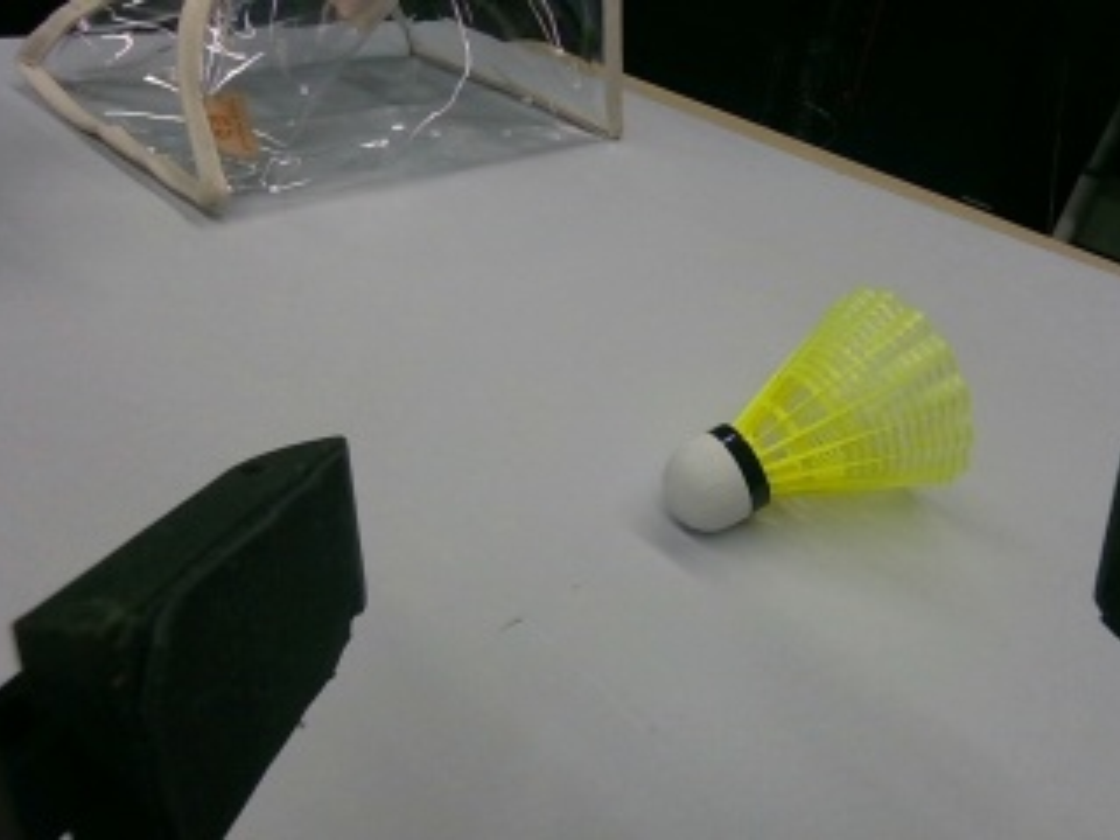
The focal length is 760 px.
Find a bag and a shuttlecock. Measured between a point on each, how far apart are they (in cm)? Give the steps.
Bag: at (271, 96), depth ≈ 43.4 cm
Shuttlecock: at (852, 425), depth ≈ 20.5 cm
Gap across the image ≈ 33.4 cm
Depth gap = 43.4 − 20.5 = 22.9 cm
Straight-line distance = √(gap across the image² + depth gap²) = √(33.4² + 22.9²) = 40.5 cm
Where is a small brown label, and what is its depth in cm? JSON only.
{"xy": [229, 120], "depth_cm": 33.5}
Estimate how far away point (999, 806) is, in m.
0.16
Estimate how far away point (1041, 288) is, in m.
0.38
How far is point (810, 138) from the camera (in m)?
1.99
